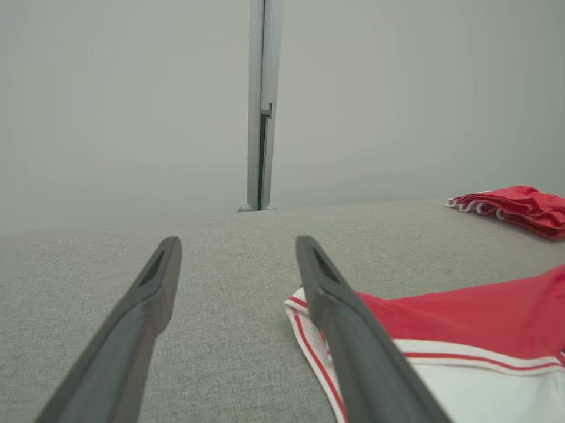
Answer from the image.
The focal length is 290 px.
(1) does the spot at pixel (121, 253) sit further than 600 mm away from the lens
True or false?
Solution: false
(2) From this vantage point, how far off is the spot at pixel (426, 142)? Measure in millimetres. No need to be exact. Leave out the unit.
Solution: 819
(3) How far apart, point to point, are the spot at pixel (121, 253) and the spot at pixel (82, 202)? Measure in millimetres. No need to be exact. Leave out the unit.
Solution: 459
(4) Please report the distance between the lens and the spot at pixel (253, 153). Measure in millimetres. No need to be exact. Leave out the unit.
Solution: 728
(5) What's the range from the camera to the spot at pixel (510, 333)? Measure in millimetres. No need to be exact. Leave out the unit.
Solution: 250
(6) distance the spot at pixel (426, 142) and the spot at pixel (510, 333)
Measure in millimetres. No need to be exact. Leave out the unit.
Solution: 663
